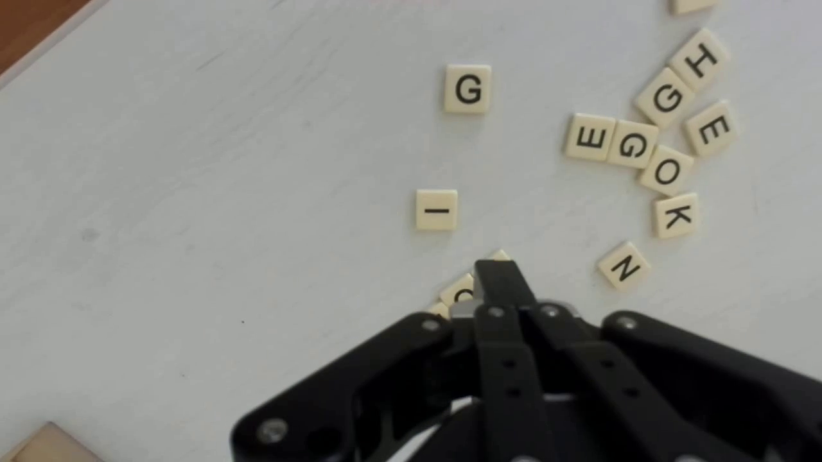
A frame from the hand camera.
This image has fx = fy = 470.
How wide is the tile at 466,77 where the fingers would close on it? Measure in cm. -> about 1.9 centimeters
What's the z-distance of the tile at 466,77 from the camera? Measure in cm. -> about 19.3 centimeters
